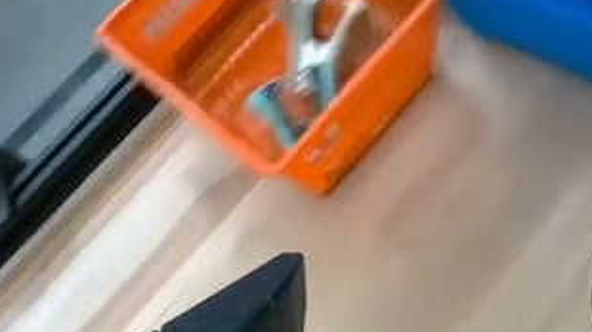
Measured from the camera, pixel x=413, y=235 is 27 centimeters away.
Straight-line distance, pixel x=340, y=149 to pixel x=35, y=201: 19 centimeters.
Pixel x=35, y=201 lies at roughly 37 centimeters from the camera.
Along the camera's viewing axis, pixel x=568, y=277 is 23 centimeters out.
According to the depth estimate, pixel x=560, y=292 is 23 centimeters from the camera.
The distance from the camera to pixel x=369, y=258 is 28 centimeters.
